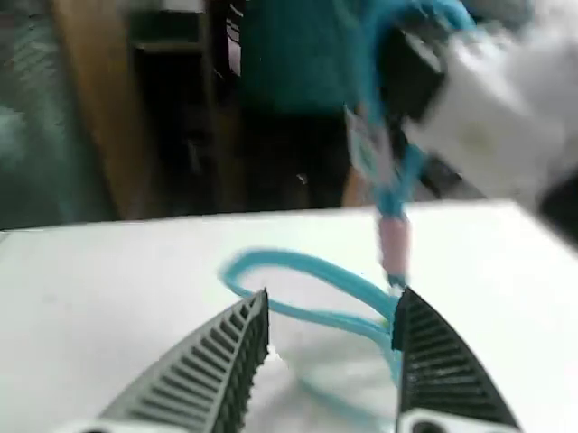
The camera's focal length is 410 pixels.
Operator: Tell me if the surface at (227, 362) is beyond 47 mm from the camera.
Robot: yes
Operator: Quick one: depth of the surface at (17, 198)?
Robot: 983 mm
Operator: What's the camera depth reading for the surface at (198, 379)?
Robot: 92 mm
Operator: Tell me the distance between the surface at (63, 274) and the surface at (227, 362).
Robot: 548 mm
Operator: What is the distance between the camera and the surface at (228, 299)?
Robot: 503 mm
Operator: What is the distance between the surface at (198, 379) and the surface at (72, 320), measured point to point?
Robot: 479 mm
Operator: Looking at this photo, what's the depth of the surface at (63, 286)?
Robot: 542 mm
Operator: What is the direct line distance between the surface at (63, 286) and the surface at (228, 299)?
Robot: 226 mm
